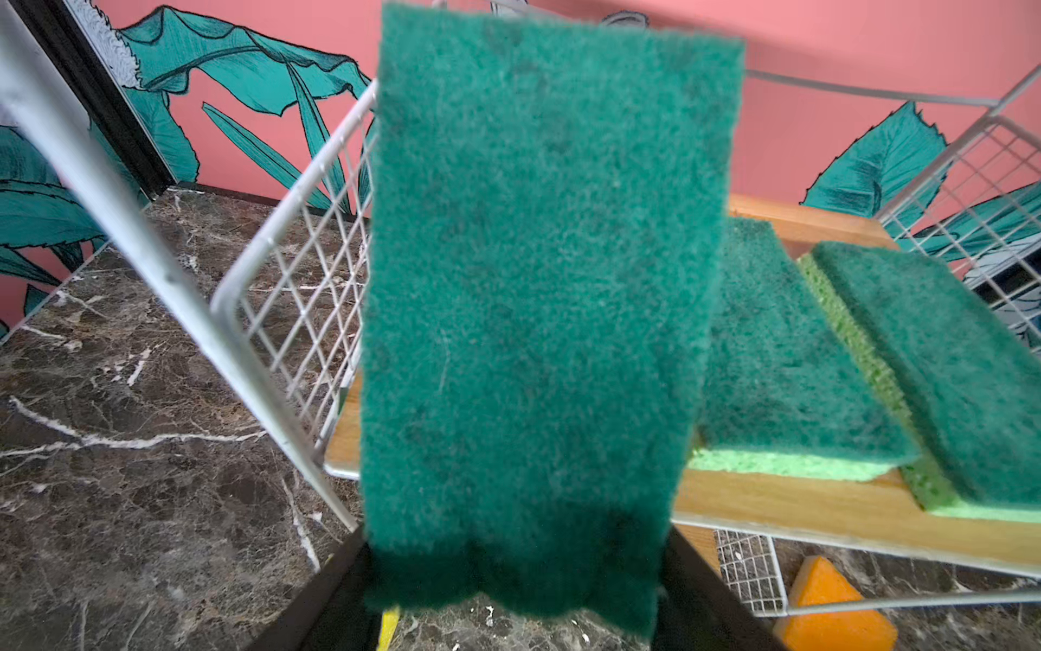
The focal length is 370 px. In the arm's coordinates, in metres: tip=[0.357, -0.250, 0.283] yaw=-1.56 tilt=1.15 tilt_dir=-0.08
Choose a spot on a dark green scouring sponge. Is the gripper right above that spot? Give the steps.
Dark green scouring sponge: pixel (540, 293)
Spot straight below the gripper: (445, 599)
Error right in the picture ≈ -0.004 m
Error up in the picture ≈ 0.025 m
Picture right, in the arm's axes = (cos(yaw), sin(yaw)) = (cos(-1.56), sin(-1.56)) = (0.011, -1.000)
Picture up, in the arm's axes = (-sin(yaw), cos(yaw)) = (1.000, 0.011)
Move = error right × picture right + error up × picture up = -0.004 × (0.011, -1.000) + 0.025 × (1.000, 0.011) = (0.025, 0.004) m
Goal = tip + move = (0.357, -0.250) + (0.025, 0.004) = (0.382, -0.246) m
Length of the move = √(0.025² + 0.004²) = 0.025 m
Lined up (within 0.02 m)? 0.025 ≥ 0.02, so no
